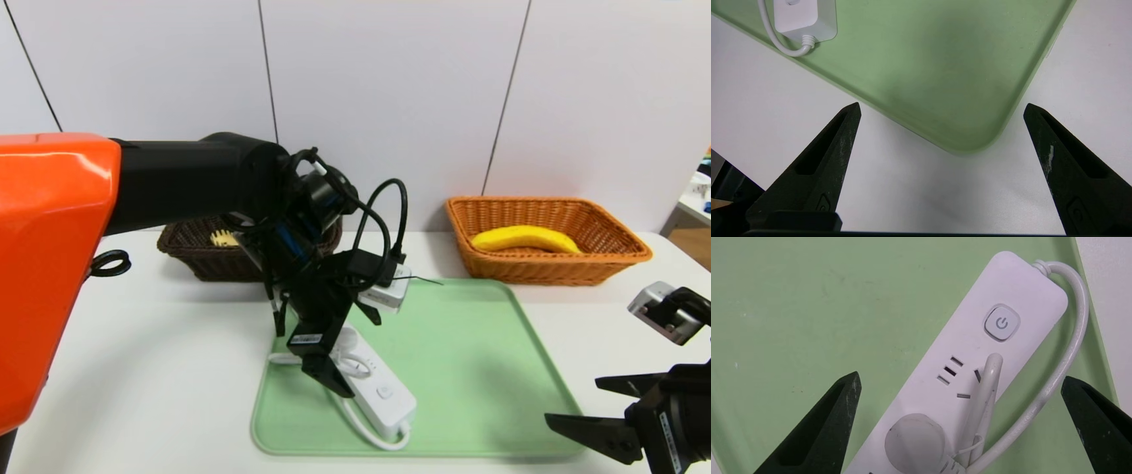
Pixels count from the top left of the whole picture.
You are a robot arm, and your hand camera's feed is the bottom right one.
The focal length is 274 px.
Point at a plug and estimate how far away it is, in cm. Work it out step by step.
Location: (914, 444)
Edges: (895, 467), (945, 441)
Apparent size = sqrt((945 - 895)^2 + (467 - 441)^2) = 56 px
Physical size ≈ 3.1 cm
Distance from the camera = focal length * physical size / apparent size = 274 * 3.1 / 56 = 15.2 cm
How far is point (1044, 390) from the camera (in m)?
0.152
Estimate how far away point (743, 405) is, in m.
0.198
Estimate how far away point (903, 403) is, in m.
0.156
